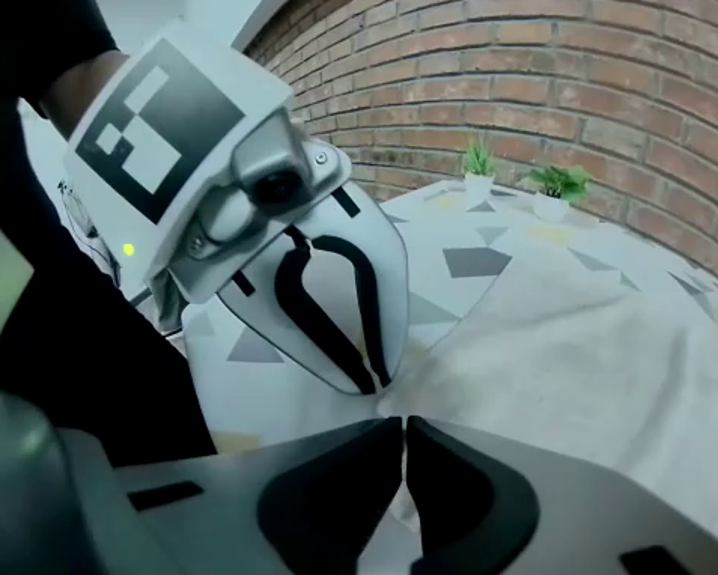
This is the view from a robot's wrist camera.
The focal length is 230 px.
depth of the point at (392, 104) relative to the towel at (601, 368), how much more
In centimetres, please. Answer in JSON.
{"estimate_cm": 42.3}
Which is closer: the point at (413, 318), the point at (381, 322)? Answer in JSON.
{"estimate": "point at (381, 322)"}
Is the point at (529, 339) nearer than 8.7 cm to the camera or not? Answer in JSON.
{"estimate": false}
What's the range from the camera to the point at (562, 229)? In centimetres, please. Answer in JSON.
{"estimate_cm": 26.6}
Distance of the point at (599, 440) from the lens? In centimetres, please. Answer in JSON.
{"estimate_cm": 7.0}
